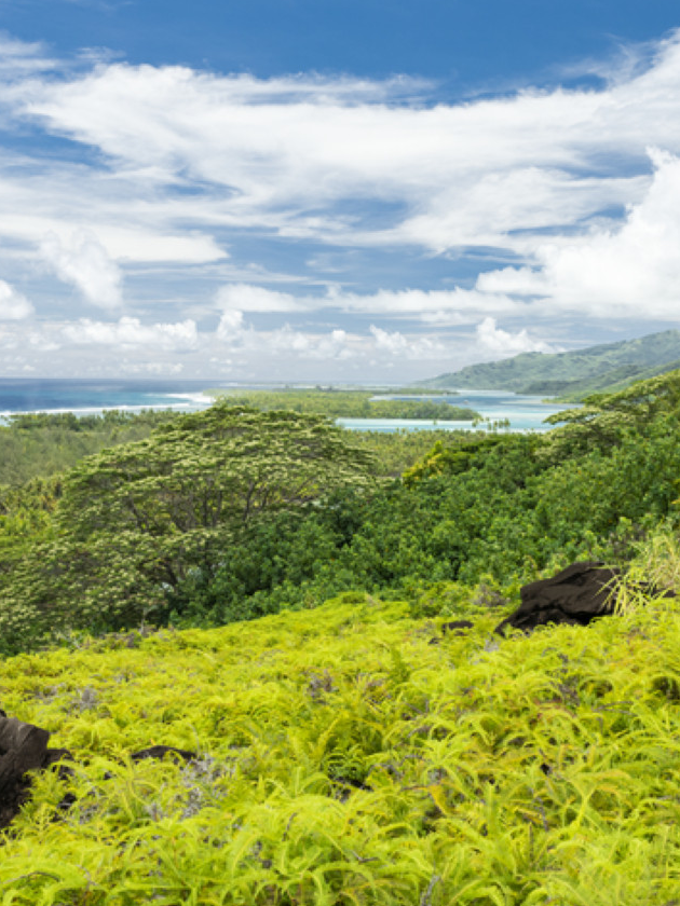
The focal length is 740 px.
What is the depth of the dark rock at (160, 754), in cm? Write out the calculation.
Opposite edges: (130, 754), (196, 754)
Real size ≈ 30.1 cm
Size in the image = 196 - 130 = 66 px
Distance from the camera = focal length × real size / size in the image = 740 × 30.1 / 66 = 337.5 cm
